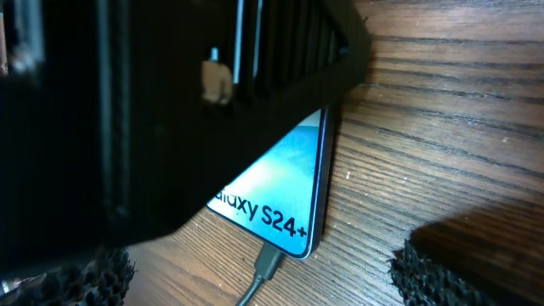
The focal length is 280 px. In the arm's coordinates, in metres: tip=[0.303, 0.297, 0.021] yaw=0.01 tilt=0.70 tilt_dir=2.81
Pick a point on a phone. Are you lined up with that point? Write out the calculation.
Phone: pixel (273, 201)
Where the gripper would land, going straight down: (308, 225)
Offset right in the picture ~ -0.017 m
Offset up in the picture ~ 0.007 m
Picture right, in the arm's axes = (cos(yaw), sin(yaw)) = (cos(0.01), sin(0.01)) = (1.000, 0.010)
Picture up, in the arm's axes = (-sin(yaw), cos(yaw)) = (-0.010, 1.000)
Move = offset right * picture right + offset up * picture up = -0.017 * (1.000, 0.010) + 0.007 * (-0.010, 1.000) = (-0.017, 0.007) m
Target = tip + move = (0.303, 0.297) + (-0.017, 0.007) = (0.286, 0.304) m
Length of the move = sqrt((-0.017)**2 + 0.007**2) = 0.018 m
Lined up (within 0.02 m)? 0.018 < 0.02, so yes
